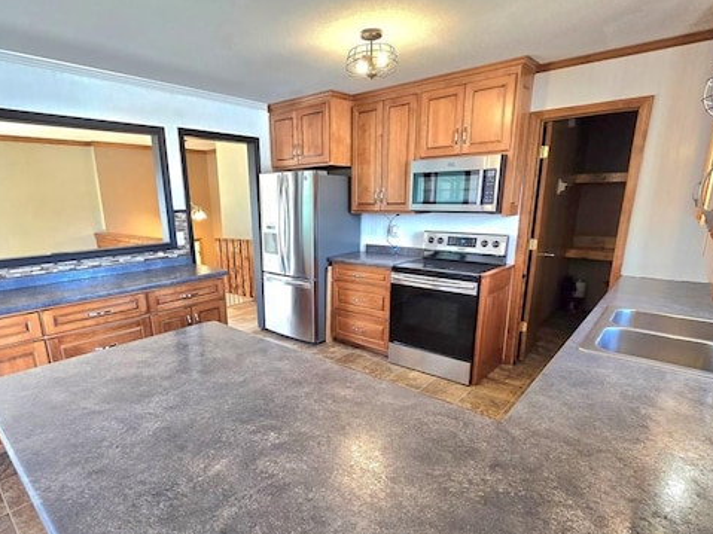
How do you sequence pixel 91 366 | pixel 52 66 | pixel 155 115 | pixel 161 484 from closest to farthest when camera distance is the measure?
pixel 161 484 < pixel 91 366 < pixel 52 66 < pixel 155 115

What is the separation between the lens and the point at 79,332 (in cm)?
225

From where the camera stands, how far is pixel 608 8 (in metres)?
2.09

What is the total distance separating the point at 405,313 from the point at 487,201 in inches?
42.1

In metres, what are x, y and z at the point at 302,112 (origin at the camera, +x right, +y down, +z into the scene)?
(-0.53, -1.44, 3.70)

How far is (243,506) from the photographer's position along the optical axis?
657 mm

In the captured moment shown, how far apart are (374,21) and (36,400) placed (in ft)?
7.32

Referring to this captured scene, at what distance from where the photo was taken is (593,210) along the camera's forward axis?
452 cm

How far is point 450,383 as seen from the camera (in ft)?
9.93

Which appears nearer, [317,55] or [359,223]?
[317,55]

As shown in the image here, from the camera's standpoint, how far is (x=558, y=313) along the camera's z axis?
4.71 metres

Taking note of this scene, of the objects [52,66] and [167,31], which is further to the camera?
[52,66]

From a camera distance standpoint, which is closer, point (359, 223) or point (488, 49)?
point (488, 49)

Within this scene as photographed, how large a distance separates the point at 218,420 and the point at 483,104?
2865 mm

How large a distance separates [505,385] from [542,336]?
128 centimetres

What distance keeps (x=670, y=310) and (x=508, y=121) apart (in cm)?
163

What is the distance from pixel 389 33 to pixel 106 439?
2369 millimetres

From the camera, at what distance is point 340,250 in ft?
12.7

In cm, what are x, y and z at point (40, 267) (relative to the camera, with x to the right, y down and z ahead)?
(-221, 1, 251)

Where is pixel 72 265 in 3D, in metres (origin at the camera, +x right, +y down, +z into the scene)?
(-2.10, 0.00, 2.66)

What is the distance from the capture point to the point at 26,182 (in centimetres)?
446

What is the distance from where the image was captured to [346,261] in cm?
358

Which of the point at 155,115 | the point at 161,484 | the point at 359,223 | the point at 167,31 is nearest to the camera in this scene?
the point at 161,484
